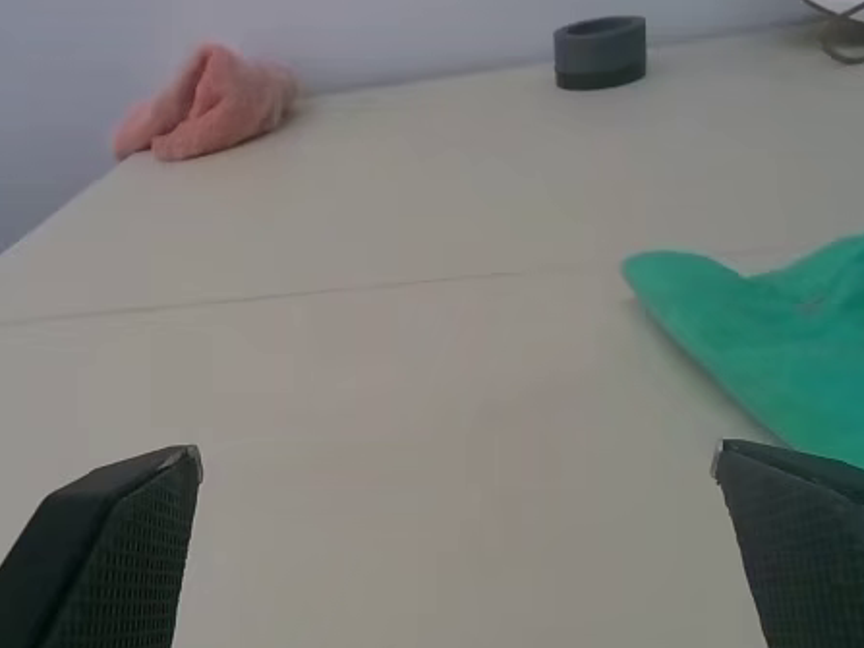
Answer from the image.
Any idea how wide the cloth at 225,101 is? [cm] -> Roughly 7.1 cm.
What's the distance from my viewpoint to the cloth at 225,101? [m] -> It's 0.576 m away.
